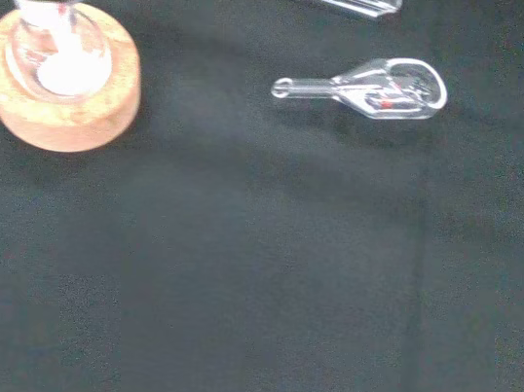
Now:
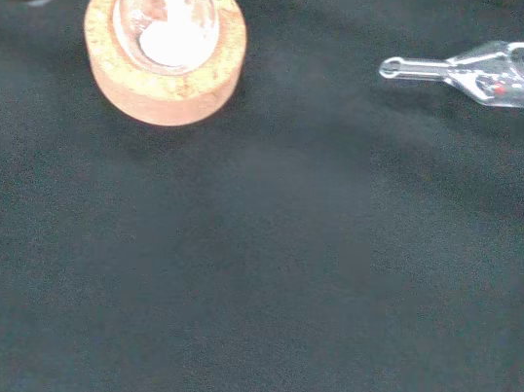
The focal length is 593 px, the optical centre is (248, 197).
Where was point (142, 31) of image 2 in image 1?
[38, 64]
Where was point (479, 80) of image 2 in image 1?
[367, 95]
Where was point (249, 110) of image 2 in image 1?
[150, 133]
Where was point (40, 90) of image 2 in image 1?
out of view
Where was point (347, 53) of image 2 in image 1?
[243, 76]
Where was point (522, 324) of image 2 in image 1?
[416, 317]
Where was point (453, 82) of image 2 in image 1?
[341, 98]
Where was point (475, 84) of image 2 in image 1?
[363, 99]
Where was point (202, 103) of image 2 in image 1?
[98, 128]
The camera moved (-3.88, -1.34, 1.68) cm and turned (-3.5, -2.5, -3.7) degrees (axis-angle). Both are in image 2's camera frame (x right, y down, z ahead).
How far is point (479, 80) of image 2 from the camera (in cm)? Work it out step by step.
In image 1: (367, 95)
Lens distortion: small
Without the rotation = (367, 95) rotated by (3.5, 2.5, 3.7) degrees = (403, 65)
Shift in x = 403 - 479 = -76 px
Pixels from centre = 403 - 248 = 155 px
Depth = (focal length * move right - pixels from centre * move ahead) / shift = (593 * (-3.88) - 155 * 1.68) / (-76) = (-2300.84 - 260.4) / (-76) = -2561.24 / (-76) = 33.7 cm
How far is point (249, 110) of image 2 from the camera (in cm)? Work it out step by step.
In image 1: (150, 133)
Lens distortion: small
Without the rotation = (150, 133) rotated by (3.5, 2.5, 3.7) degrees = (181, 91)
Shift in x = 181 - 249 = -68 px
Pixels from centre = 181 - 248 = -67 px
Depth = (focal length * move right - pixels from centre * move ahead) / shift = (593 * (-3.88) - (-67) * 1.68) / (-68) = (-2300.84 - (-112.56)) / (-68) = -2188.28 / (-68) = 32.2 cm
